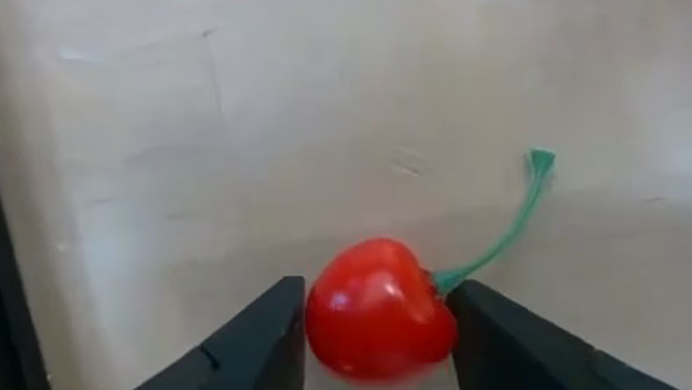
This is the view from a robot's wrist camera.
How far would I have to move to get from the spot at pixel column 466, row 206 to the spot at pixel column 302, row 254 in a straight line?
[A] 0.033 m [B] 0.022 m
A
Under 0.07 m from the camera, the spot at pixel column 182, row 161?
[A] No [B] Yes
A
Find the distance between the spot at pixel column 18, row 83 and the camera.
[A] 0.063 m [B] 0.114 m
B
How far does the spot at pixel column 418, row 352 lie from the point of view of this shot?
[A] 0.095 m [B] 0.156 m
A
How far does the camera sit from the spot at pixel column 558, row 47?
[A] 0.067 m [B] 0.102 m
B
